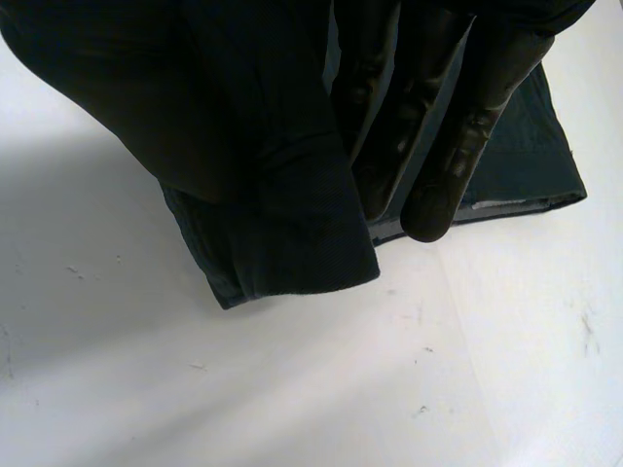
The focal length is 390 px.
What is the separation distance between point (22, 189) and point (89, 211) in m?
0.02

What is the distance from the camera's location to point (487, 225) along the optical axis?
288 mm

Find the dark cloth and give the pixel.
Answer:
(282, 233)

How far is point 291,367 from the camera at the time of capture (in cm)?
18.7

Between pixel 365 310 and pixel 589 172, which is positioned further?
pixel 589 172

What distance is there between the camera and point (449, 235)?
10.38 inches

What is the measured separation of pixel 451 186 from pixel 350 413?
138mm

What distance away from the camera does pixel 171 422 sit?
15.6 centimetres

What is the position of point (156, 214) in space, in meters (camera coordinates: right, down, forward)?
(-0.066, -0.007, 0.167)

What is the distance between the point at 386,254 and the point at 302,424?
0.346ft

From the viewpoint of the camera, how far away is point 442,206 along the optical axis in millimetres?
118

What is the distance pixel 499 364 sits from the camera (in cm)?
26.6

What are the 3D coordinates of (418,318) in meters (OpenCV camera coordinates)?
(0.067, 0.054, 0.235)

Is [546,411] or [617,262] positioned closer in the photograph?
[546,411]

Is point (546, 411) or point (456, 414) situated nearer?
point (456, 414)

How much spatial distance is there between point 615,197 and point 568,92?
0.13m

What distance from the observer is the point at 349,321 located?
0.21 meters

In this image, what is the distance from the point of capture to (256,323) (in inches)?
7.17
